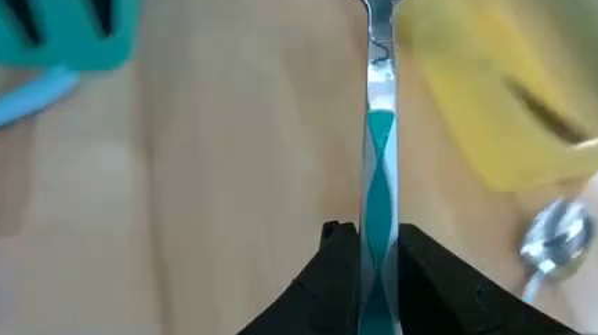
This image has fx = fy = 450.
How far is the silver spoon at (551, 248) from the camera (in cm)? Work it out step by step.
Physical size: about 3.4 cm
Edges: (529, 227), (573, 270)
Apparent size = sqrt((573 - 529)^2 + (270 - 227)^2) = 62 px
Depth = focal length * physical size / apparent size = 450 * 3.4 / 62 = 24.7 cm
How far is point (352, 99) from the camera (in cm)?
29.8
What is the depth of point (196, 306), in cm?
20.9
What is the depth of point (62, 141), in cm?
23.4
